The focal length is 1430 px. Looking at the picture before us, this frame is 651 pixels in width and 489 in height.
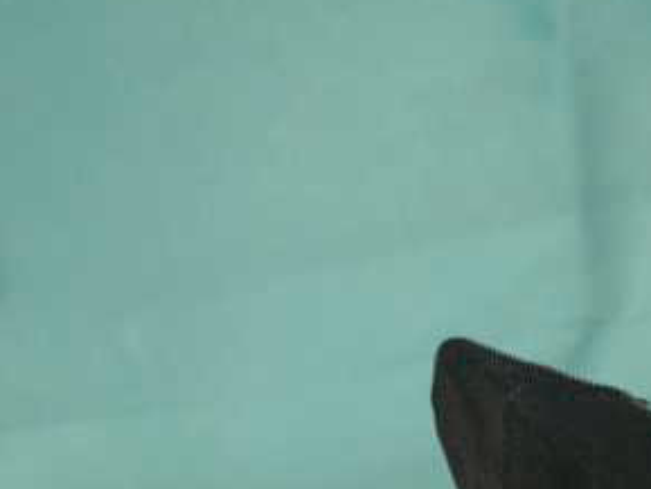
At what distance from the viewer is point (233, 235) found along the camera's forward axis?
16.71 inches

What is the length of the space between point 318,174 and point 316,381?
2.82 inches

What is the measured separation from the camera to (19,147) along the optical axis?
15.87 inches

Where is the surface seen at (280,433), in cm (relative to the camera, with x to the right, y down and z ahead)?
(-1.4, 6.1, 45.9)

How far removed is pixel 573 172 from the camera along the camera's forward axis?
428 mm

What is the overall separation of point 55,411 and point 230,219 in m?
0.086

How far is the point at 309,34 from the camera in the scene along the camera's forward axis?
15.70 inches

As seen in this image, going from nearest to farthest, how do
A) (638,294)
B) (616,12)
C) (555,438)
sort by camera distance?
(555,438) → (616,12) → (638,294)

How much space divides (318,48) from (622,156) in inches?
3.80

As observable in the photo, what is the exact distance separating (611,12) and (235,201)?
0.117 m

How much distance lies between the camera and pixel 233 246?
0.426m

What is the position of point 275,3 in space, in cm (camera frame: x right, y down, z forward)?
(-1.4, -6.5, 39.3)

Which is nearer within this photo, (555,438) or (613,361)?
(555,438)

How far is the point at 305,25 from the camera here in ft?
1.304

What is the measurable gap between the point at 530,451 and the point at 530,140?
29.7 centimetres

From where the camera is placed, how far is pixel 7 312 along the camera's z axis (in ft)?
1.403

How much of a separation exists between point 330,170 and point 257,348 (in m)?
0.063

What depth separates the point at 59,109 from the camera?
399 mm

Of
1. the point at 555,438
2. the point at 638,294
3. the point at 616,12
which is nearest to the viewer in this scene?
the point at 555,438

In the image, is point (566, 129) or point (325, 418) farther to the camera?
point (325, 418)

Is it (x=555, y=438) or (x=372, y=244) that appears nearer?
(x=555, y=438)

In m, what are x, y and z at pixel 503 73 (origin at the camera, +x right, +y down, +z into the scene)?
(0.050, -0.048, 0.411)

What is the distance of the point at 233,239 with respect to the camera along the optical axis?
1.396ft
